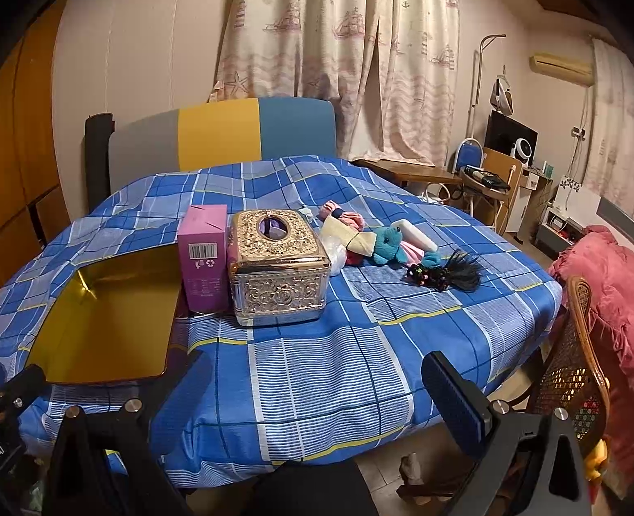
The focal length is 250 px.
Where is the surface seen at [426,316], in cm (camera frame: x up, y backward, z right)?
(-8.6, -34.8, 16.6)

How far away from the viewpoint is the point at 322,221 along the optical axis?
2.027 feet

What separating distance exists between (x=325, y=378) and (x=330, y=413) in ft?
0.13

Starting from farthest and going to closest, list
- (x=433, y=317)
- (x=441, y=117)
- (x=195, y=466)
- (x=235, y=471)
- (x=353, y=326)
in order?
(x=441, y=117) → (x=433, y=317) → (x=353, y=326) → (x=235, y=471) → (x=195, y=466)

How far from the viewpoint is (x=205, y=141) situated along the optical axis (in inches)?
37.42

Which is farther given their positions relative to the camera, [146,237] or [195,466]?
[146,237]

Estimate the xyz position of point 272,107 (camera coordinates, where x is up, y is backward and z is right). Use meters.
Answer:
(0.705, -1.017, -0.205)

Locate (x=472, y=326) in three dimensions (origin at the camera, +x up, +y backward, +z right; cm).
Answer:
(-10.2, -33.2, 24.5)

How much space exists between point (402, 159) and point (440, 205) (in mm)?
698

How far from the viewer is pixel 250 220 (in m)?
0.35

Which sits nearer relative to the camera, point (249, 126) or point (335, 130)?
point (249, 126)

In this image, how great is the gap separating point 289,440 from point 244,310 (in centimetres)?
16.1

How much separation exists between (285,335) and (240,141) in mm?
980

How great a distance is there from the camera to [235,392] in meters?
0.22

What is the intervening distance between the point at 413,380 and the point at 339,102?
51.86 inches

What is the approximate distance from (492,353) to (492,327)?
1.98 inches

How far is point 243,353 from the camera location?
270mm

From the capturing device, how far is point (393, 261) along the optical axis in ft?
1.58

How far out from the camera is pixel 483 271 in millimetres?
473

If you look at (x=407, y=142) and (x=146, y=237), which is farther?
(x=407, y=142)

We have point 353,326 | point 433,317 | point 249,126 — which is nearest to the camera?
point 353,326

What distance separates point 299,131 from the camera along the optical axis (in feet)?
3.56

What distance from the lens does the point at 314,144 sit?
112.8cm
